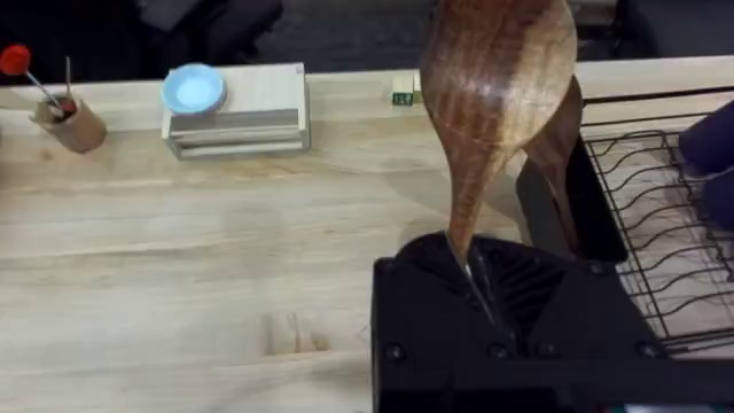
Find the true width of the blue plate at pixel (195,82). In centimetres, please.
7.9 cm
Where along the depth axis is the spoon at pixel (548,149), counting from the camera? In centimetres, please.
40.0 cm
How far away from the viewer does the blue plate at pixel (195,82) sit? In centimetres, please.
55.2 cm
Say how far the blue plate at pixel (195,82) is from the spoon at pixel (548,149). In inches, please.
17.4 in
